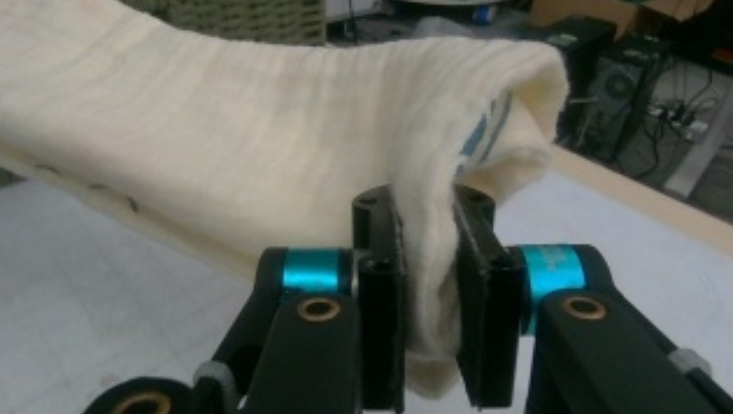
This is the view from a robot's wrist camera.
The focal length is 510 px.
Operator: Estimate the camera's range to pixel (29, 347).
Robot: 0.26 m.
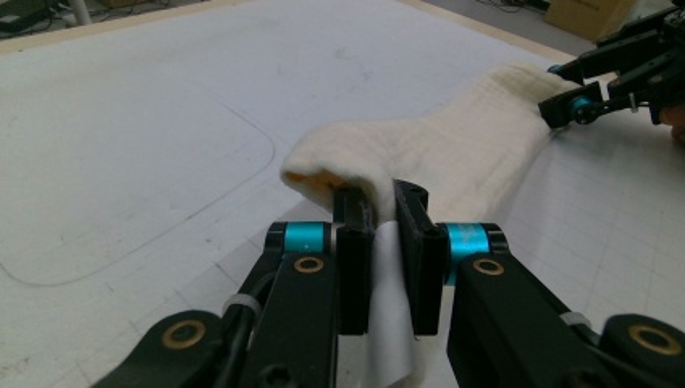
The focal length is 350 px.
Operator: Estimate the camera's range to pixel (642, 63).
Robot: 0.26 m.
